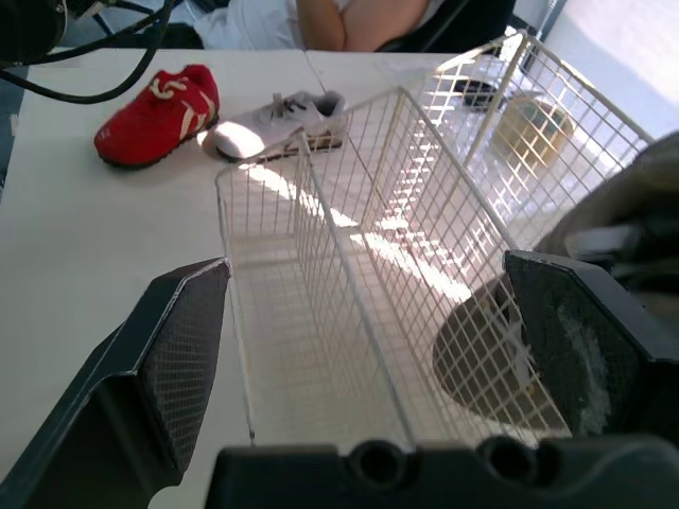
deeper of the small grey shoe located at (278, 120) and the spot at (236, 34) = The spot at (236, 34).
farther object (the spot at (488, 443) | the spot at (417, 368)) = The spot at (417, 368).
d(the small grey shoe located at (278, 120), the spot at (615, 325)) = 46.3 centimetres.
nearer the camera, the spot at (219, 320) or the spot at (615, 325) = The spot at (615, 325).
the spot at (197, 331) vs the spot at (132, 143) farther = The spot at (132, 143).
line length the spot at (236, 34) to the spot at (132, 143) = 73.0 centimetres.
